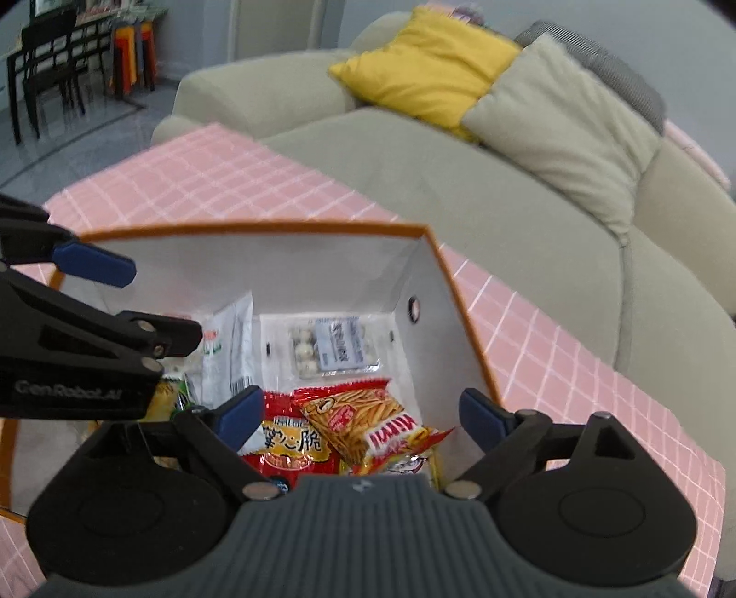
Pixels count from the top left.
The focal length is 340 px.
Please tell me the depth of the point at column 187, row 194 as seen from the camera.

417 mm

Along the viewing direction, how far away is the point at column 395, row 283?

308 mm

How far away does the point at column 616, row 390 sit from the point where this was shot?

352 mm

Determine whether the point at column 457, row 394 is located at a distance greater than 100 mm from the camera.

yes

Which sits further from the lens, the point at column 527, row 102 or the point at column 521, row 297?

the point at column 527, row 102

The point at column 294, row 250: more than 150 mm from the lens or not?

yes

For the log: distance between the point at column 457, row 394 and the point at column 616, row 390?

297 mm

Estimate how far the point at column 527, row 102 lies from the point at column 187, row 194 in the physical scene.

686 mm

